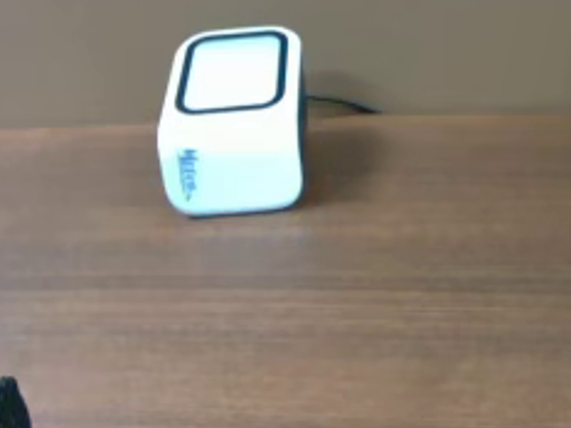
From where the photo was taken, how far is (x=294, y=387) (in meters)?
0.39

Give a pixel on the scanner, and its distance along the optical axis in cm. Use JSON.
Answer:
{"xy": [237, 124], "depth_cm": 51.1}

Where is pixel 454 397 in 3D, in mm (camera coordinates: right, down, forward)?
(77, 82, 360)

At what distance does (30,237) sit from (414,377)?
11.47 inches

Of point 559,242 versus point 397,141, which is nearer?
point 559,242

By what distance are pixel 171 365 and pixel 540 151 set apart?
0.954ft

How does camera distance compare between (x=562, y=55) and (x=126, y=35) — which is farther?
(x=126, y=35)

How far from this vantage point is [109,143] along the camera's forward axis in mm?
662

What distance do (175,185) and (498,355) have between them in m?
0.24

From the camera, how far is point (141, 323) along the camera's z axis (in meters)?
0.45

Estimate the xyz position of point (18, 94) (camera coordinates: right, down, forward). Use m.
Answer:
(-0.220, -0.103, 0.708)

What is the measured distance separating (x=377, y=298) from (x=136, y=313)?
0.13 metres

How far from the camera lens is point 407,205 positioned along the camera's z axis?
1.672 feet

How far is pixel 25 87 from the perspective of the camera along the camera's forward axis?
0.70 metres

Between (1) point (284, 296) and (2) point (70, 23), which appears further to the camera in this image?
(2) point (70, 23)

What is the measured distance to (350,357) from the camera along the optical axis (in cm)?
39.4

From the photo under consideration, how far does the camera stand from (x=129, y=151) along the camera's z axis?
2.123 feet

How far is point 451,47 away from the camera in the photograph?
594 mm
